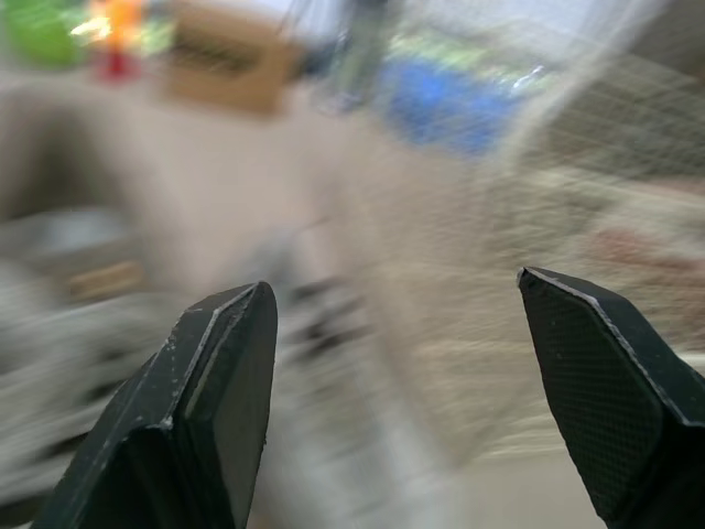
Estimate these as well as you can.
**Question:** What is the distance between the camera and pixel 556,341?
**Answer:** 0.085 meters

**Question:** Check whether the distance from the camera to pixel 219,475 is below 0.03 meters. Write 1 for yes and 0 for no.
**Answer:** 0

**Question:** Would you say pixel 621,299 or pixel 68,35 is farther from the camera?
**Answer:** Pixel 68,35

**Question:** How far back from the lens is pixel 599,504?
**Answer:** 0.070 meters

